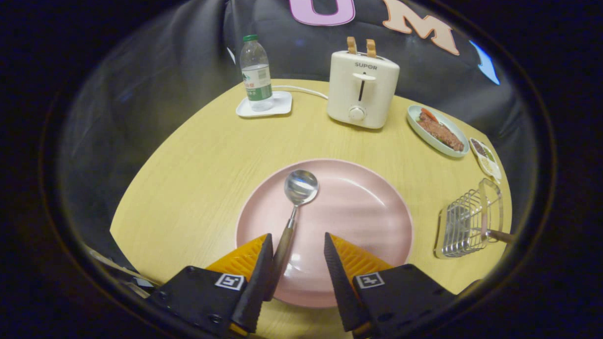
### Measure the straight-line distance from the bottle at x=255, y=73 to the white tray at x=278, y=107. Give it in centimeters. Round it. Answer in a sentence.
The straight-line distance between the bottle at x=255, y=73 and the white tray at x=278, y=107 is 13 cm.

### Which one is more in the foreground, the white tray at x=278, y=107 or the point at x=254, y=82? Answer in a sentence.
Comparing the white tray at x=278, y=107 with the point at x=254, y=82, the nearer to the camera is the point at x=254, y=82.

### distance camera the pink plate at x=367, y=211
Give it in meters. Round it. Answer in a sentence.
In this image, the depth of the pink plate at x=367, y=211 is roughly 0.20 m.

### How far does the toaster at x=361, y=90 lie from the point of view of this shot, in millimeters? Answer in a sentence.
The camera is separated from the toaster at x=361, y=90 by 248 mm.

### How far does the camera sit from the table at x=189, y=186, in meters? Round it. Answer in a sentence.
In camera coordinates, the table at x=189, y=186 has a depth of 0.25 m.

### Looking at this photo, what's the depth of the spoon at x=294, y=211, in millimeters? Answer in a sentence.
Measured from the camera, the spoon at x=294, y=211 is 199 mm away.

